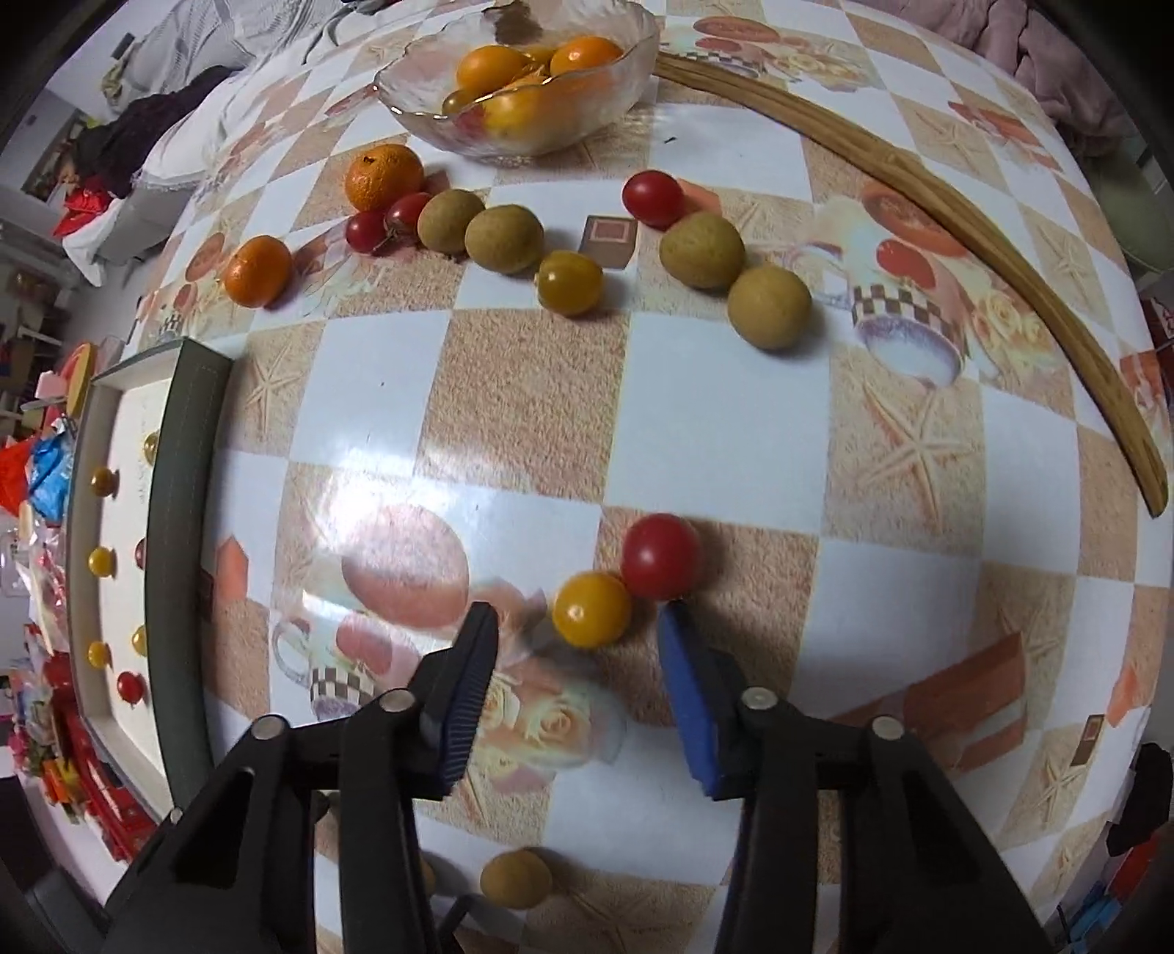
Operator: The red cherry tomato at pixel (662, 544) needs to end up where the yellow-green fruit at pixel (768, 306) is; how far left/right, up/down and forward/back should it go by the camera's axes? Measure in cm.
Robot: right: 3.2 centimeters / up: 6.5 centimeters / back: 0.1 centimeters
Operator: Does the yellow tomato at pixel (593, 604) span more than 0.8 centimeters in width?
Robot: yes
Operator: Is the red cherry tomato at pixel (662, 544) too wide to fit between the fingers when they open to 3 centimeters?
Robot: no
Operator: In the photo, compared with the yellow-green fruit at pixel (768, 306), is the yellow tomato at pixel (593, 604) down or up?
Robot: down
